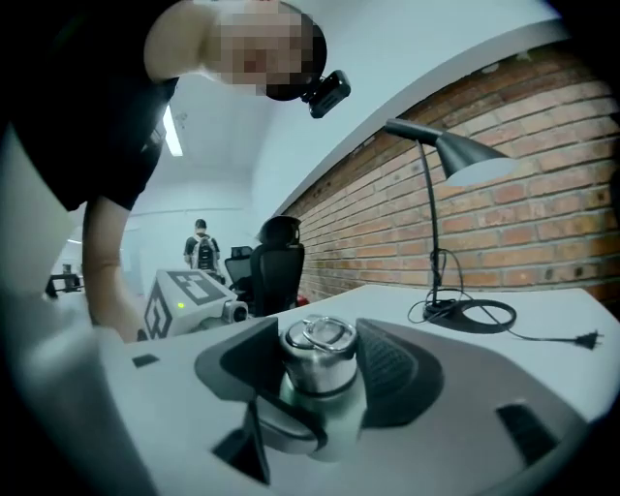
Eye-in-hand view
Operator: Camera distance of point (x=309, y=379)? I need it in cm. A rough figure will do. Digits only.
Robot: 8
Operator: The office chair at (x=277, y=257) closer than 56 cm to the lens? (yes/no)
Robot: No.
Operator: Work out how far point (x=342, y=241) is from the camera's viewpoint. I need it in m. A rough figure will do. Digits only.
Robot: 0.84
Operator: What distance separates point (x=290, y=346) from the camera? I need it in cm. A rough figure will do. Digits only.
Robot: 8
